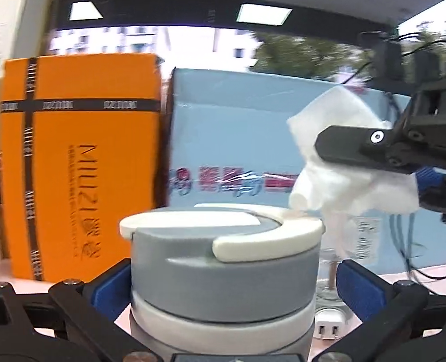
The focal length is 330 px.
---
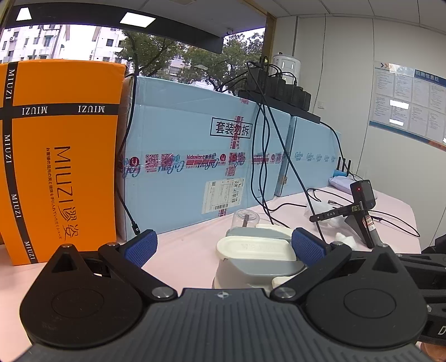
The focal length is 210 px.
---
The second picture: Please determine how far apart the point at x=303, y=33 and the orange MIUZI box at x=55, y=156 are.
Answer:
Roughly 3.190 meters.
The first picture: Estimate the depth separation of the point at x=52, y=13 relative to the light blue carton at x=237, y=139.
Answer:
1.556 meters farther.
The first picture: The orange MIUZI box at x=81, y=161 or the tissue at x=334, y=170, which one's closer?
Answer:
The tissue is the nearer one.
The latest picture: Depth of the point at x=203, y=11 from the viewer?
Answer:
Close to 2.601 meters.
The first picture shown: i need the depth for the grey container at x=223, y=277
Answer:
Approximately 0.102 meters.
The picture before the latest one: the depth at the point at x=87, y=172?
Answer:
It's 0.385 meters away.
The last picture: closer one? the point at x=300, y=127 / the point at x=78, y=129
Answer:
Should be the point at x=78, y=129.
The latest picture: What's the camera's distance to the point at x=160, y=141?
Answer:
The depth is 0.340 meters.
